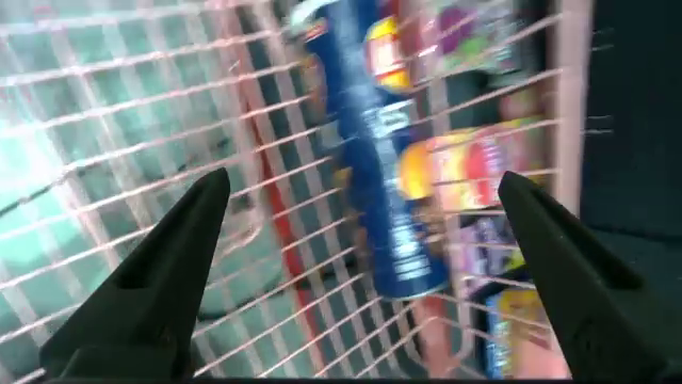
<question>Where along the depth axis is point (x=635, y=218), counting from the camera (metres)?</question>
<answer>That's 0.516m.</answer>
<question>Of point (x=507, y=186) and the can at (x=378, y=160), which is a longer way from the camera?</question>
<answer>The can at (x=378, y=160) is the more distant one.</answer>
<question>Length of the straight line joining the can at (x=378, y=160) and point (x=507, y=186) (metres)?</question>
<answer>Close to 0.114m.</answer>
<question>Where along the depth axis is point (x=443, y=52), counting from the camera (metres)?</question>
<answer>I'd say 0.390m.</answer>
<question>Determine whether point (x=351, y=36) or point (x=177, y=302) is closer to the camera.</question>
<answer>Going with point (x=177, y=302).</answer>
<question>Which is at less depth: point (x=354, y=56) or point (x=590, y=160)?</question>
<answer>The closer one is point (x=354, y=56).</answer>
<question>If you stretched a string from point (x=354, y=56) straight to point (x=351, y=36), how long would it be (metres)?</question>
<answer>Looks like 0.012m.</answer>
